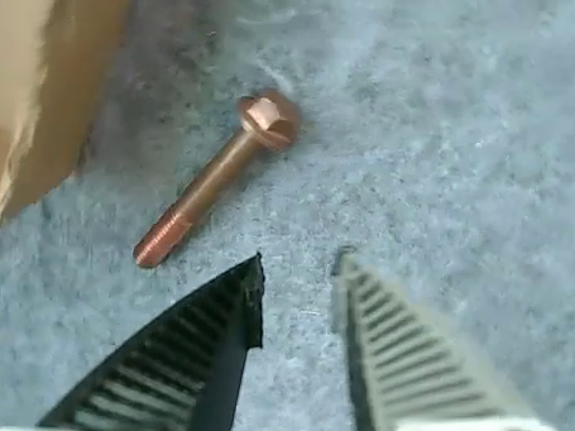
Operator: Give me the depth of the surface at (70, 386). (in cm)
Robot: 22.8 centimetres
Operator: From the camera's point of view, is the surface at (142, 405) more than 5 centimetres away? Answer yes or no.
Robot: yes
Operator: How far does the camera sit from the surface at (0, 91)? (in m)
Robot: 0.182 metres
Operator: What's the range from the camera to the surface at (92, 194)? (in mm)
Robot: 193 millimetres
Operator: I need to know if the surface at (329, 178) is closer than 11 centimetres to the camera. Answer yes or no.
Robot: no
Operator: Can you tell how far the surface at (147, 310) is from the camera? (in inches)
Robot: 8.2 inches
